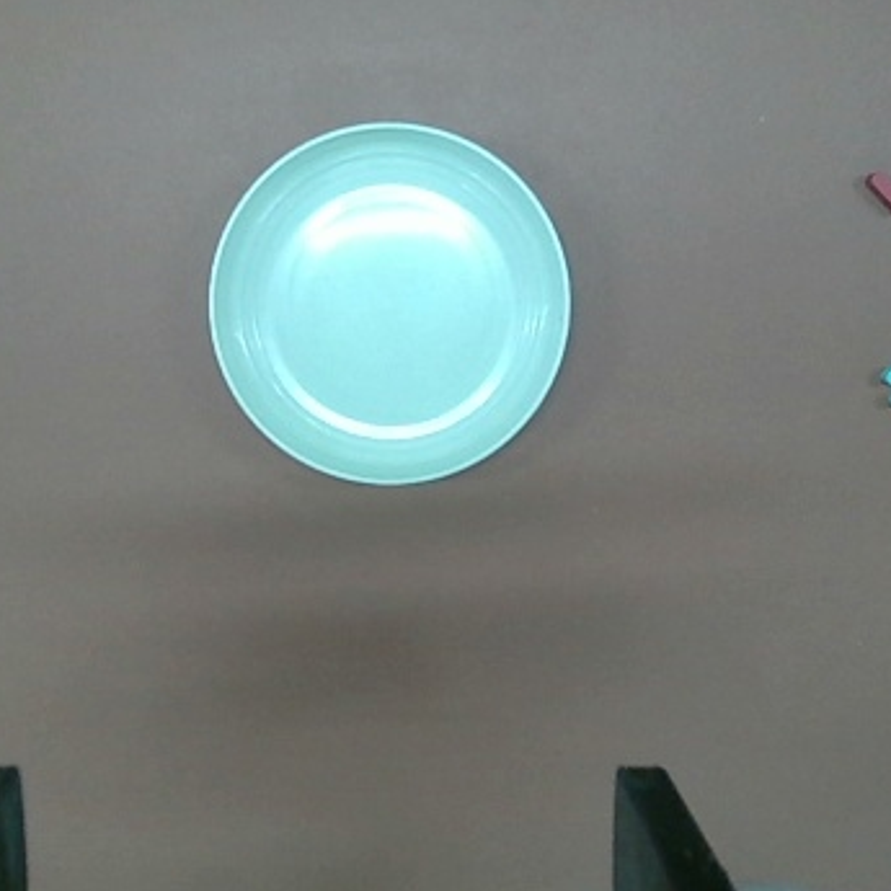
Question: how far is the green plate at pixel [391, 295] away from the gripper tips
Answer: Roughly 41.9 centimeters

